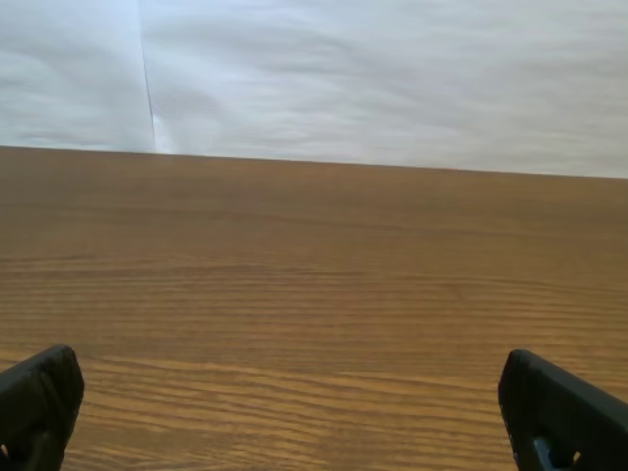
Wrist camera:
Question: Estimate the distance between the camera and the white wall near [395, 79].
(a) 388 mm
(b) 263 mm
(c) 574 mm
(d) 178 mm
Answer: c

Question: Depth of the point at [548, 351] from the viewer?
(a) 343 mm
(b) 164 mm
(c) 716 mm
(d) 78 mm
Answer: a

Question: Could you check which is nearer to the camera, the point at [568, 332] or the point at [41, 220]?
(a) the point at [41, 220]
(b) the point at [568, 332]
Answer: b

